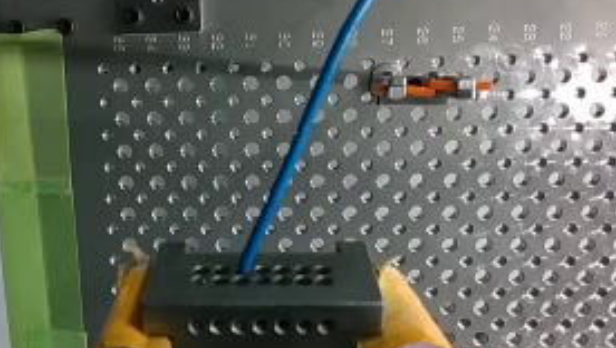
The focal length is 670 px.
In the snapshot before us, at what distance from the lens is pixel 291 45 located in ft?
1.317

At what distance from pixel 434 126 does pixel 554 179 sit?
79mm

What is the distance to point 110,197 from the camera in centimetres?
41.6

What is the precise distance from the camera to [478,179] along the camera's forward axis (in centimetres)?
41.5

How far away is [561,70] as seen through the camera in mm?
404

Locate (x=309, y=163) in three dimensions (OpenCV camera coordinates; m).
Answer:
(0.001, -0.006, 0.412)

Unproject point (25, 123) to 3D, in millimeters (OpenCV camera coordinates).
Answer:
(-176, -31, 407)

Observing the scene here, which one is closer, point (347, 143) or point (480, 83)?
point (480, 83)

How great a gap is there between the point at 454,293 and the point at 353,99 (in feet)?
0.445

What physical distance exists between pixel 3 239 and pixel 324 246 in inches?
8.13

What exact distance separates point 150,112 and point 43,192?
0.285ft

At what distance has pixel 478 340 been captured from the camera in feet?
1.417

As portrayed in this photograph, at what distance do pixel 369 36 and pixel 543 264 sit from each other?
6.84 inches

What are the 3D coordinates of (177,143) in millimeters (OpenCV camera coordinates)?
(-80, -19, 410)

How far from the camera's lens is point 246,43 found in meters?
0.401

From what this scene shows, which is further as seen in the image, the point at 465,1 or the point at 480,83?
the point at 465,1

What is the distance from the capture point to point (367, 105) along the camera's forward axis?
407 millimetres

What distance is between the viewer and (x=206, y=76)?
40.4cm

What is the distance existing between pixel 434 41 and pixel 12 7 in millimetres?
252

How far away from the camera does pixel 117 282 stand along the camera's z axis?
0.423m
